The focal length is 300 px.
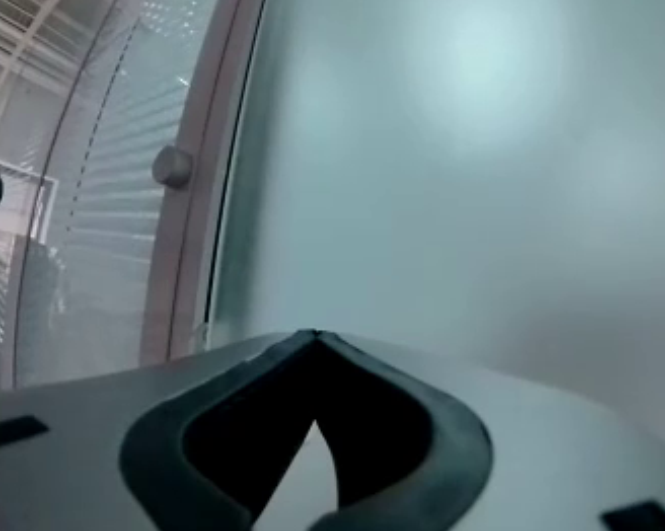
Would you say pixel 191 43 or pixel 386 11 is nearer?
pixel 386 11

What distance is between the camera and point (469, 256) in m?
0.161

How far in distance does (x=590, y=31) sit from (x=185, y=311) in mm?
335

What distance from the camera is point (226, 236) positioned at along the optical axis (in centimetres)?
22.5

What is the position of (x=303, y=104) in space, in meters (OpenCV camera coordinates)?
(-0.022, -0.121, 0.208)

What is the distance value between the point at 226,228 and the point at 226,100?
0.099 meters

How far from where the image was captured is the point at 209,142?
204 mm

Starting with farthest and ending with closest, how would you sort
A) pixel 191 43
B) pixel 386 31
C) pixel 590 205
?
pixel 191 43
pixel 386 31
pixel 590 205

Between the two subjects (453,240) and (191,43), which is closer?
(453,240)

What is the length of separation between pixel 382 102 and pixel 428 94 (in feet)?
0.105

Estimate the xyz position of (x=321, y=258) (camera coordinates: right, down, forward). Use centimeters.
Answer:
(-0.7, -0.4, 19.8)

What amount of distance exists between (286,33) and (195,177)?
0.154 meters

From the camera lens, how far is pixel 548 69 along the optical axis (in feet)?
0.464

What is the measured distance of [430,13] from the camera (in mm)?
169

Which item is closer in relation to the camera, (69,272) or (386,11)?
(386,11)

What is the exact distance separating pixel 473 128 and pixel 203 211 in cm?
18.7

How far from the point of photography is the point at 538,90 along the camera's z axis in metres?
0.145

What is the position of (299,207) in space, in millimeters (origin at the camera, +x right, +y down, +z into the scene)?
(-23, -39, 206)

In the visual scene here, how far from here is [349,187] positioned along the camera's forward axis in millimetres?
192

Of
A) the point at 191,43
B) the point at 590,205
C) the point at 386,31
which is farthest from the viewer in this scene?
the point at 191,43

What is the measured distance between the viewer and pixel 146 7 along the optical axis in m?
0.319

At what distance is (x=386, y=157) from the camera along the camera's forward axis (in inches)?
7.20

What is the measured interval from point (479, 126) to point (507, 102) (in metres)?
0.025
